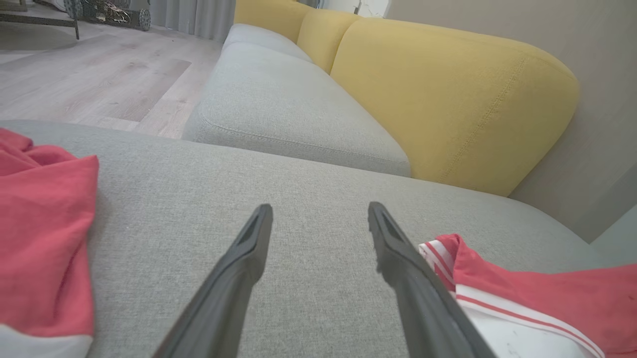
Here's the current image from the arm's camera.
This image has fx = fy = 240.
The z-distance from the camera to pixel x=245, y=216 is 23.0 cm.
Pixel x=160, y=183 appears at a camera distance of 23.6 cm.
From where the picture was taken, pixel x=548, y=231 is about 44.5 cm away.
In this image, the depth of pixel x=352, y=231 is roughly 25.6 cm.
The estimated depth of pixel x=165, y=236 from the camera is 18.8 cm.
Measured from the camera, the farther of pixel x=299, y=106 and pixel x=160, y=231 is pixel x=299, y=106.
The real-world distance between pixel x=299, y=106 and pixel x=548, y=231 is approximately 58.8 cm.
